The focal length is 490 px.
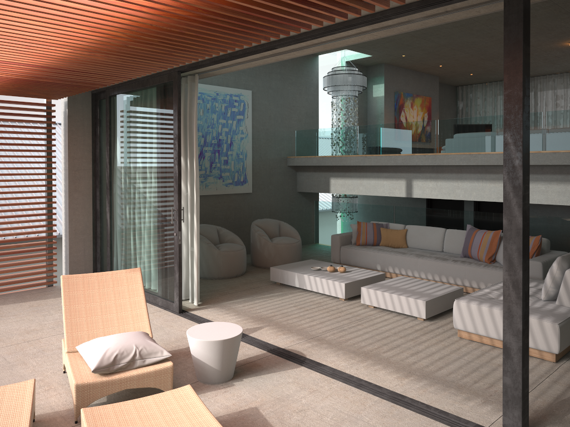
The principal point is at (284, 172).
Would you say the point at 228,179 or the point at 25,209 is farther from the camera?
the point at 228,179

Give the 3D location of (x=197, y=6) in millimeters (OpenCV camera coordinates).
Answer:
(-536, -1023, 3029)

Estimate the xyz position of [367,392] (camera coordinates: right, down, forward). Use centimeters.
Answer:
(65, 174, 388)

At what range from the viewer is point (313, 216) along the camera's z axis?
36.7 feet

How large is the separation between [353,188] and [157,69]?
551 cm

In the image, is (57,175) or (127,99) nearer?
(127,99)

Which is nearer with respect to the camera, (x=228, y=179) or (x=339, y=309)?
(x=339, y=309)

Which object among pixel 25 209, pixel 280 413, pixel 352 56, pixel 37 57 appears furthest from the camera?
pixel 352 56

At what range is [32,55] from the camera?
171 inches

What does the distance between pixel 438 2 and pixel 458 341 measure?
3.33 meters

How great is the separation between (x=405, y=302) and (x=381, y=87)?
7.54 meters

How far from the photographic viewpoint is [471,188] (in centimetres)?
794

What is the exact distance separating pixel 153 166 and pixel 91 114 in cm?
205

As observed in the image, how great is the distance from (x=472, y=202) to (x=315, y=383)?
6.68 m

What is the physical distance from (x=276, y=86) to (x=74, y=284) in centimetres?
687

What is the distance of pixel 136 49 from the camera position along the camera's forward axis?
4.17 metres

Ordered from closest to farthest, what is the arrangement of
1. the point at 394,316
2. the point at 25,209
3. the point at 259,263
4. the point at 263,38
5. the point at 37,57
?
the point at 263,38 < the point at 37,57 < the point at 394,316 < the point at 25,209 < the point at 259,263

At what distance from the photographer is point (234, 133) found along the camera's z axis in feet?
31.4

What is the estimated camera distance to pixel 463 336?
4.99 metres

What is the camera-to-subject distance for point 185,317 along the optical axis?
5.78 metres

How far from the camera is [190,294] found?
632 centimetres

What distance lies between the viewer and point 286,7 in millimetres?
3074

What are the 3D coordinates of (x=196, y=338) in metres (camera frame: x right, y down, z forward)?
(-0.72, 1.35, 3.99)
